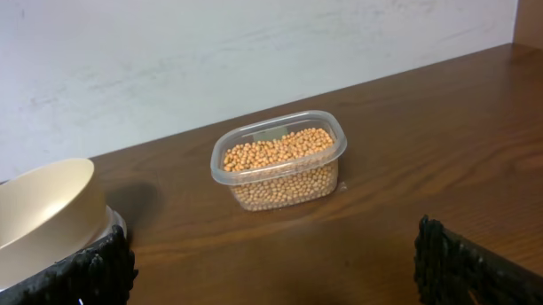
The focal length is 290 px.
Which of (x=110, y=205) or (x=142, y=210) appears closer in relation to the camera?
(x=142, y=210)

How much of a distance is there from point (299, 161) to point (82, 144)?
0.53 metres

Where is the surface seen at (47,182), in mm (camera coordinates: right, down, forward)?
(-301, 40, 379)

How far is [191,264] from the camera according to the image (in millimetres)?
314

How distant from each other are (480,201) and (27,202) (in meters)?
0.54

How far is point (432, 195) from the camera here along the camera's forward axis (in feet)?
1.02

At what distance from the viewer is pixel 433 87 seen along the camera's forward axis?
1.698 ft

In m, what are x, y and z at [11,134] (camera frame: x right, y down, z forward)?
(-0.535, -0.037, 0.577)

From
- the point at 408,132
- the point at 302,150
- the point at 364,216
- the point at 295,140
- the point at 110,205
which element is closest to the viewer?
the point at 364,216

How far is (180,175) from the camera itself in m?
0.48

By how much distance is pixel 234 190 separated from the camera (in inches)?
13.11

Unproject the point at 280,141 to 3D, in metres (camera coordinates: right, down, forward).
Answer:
(0.012, -0.015, 0.385)

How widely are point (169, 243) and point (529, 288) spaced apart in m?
0.35

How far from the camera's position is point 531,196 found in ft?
0.92

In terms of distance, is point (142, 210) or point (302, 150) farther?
point (142, 210)

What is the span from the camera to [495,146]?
35.0 centimetres

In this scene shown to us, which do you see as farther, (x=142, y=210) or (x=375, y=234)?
(x=142, y=210)

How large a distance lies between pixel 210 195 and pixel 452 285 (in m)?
0.36

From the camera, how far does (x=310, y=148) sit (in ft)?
1.14

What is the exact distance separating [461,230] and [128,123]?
23.33 inches

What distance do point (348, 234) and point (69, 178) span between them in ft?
1.19

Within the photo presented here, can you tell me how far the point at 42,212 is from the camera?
37.8 centimetres

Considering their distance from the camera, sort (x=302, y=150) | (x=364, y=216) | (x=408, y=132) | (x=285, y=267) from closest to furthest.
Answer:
1. (x=285, y=267)
2. (x=364, y=216)
3. (x=302, y=150)
4. (x=408, y=132)
